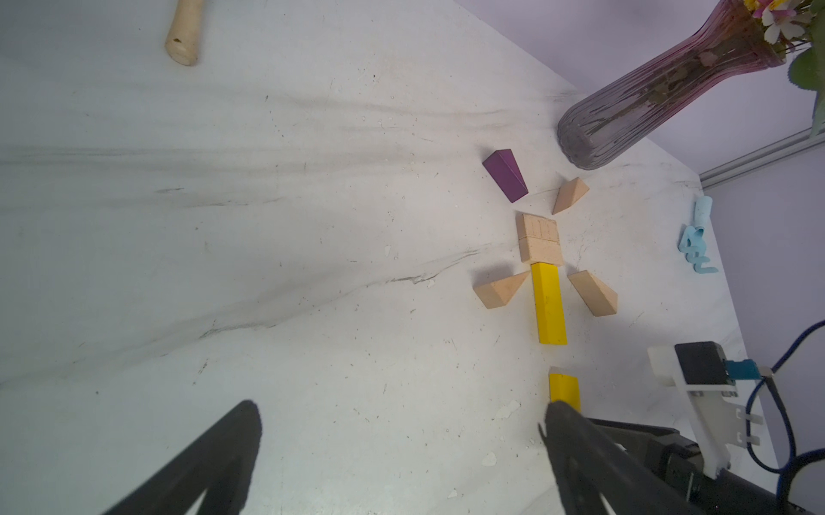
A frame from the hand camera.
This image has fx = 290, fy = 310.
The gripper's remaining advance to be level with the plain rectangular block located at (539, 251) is 0.254 meters.
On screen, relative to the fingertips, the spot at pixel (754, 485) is lower.
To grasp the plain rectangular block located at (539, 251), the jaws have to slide right.
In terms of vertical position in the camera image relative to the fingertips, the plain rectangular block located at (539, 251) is further up.
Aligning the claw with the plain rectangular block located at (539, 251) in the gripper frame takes 0.163 meters to the right and 0.068 meters down.
